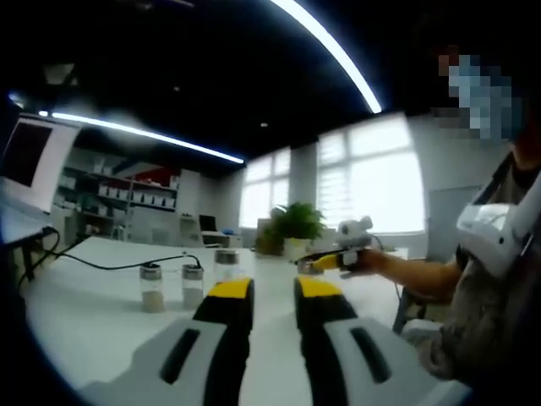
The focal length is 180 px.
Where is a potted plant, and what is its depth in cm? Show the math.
Position in the image: (296, 224)
Opposite edges: (276, 246), (310, 205)
Span in pixels = sqrt((310 - 276)**2 + (246 - 205)**2) = 53 px
Real span ~ 35.2 cm
Distance from the camera = focal length * real span / span in pixels = 180 * 35.2 / 53 = 119.5 cm
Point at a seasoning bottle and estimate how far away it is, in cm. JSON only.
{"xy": [149, 271], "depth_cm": 23.6}
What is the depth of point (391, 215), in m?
1.985
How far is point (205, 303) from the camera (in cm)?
7.8
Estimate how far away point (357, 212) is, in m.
2.388
